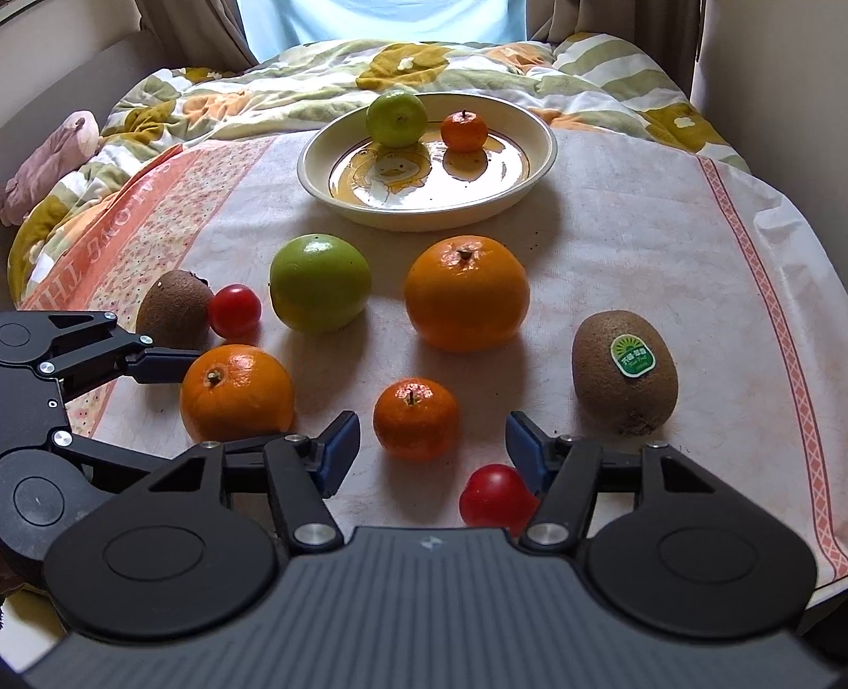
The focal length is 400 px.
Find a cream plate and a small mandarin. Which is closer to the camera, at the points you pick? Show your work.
Cream plate: pixel (530, 180), depth: about 23.6 cm
Small mandarin: pixel (416, 419), depth: about 15.8 cm
Depths: 15.8 < 23.6
Closer to the camera: small mandarin
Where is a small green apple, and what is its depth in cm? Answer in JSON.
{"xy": [396, 118], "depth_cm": 29.8}
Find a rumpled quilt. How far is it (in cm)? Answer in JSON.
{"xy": [318, 74], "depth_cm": 96.0}
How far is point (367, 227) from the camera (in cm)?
27.5
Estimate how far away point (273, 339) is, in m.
0.23
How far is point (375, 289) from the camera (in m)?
0.24
